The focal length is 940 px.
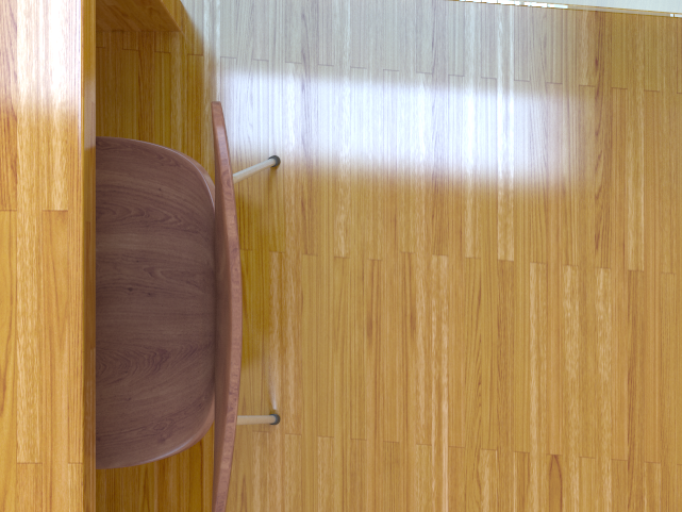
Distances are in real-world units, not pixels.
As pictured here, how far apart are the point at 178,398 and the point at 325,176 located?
513mm

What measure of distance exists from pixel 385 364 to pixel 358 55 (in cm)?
49

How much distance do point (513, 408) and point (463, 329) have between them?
15cm

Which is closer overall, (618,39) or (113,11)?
(113,11)

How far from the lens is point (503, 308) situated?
1508 mm

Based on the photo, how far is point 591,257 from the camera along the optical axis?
1510 millimetres

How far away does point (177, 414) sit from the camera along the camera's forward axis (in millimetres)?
1118

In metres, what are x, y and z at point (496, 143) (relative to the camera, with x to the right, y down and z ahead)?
(0.25, -0.18, 1.51)

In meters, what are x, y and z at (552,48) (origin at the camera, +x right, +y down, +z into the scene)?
(0.34, -0.33, 1.51)

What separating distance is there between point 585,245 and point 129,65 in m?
0.78

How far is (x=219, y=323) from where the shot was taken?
1007 millimetres

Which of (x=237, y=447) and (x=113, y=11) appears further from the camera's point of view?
(x=237, y=447)

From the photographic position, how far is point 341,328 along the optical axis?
4.94 feet

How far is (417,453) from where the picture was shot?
151 cm

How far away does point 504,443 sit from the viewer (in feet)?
4.95

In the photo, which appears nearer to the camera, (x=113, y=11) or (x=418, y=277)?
(x=113, y=11)

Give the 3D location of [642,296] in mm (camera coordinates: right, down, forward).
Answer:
(480, 64, 1511)

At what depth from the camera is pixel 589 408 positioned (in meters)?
1.51

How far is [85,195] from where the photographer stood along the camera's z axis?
0.90 meters

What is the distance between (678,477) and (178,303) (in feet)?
2.88

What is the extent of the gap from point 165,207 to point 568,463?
0.79 metres
